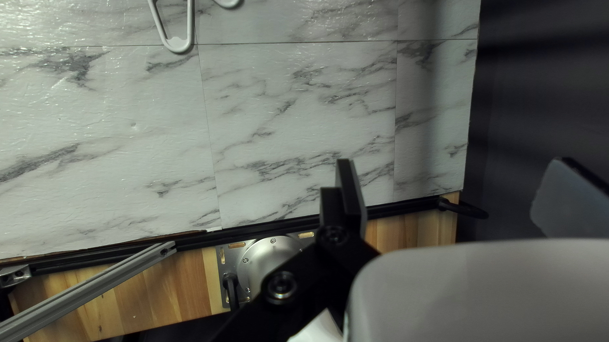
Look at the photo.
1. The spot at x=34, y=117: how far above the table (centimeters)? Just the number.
0.0
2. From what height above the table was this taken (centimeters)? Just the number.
52.0
